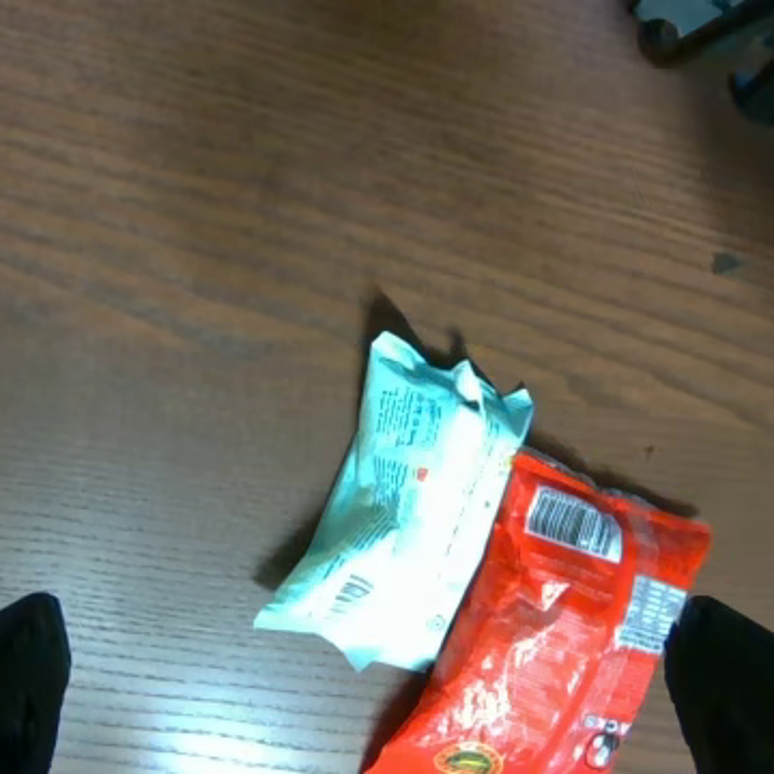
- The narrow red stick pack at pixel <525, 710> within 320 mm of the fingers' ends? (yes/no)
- yes
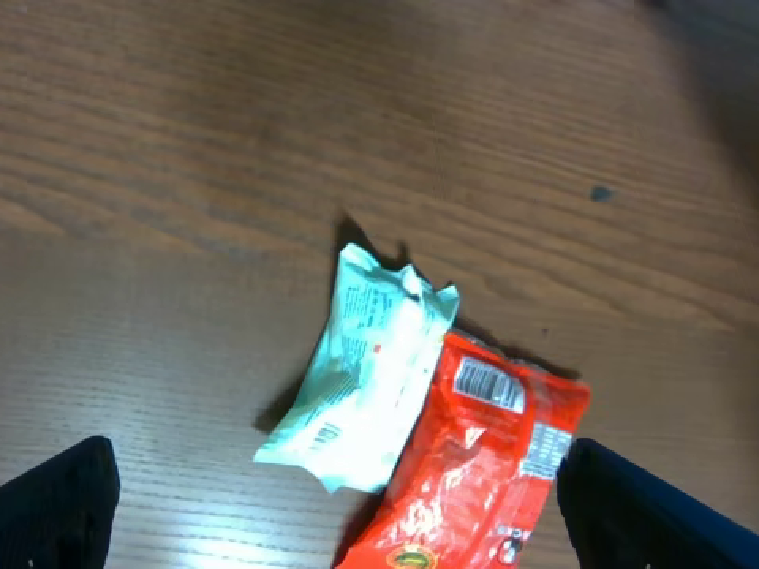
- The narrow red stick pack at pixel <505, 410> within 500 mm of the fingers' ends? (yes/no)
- yes
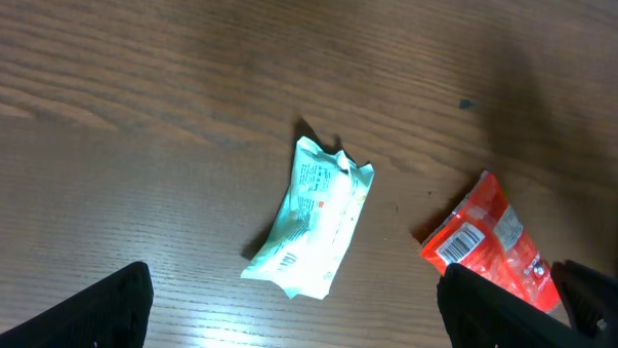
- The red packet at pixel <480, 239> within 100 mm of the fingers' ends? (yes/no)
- no
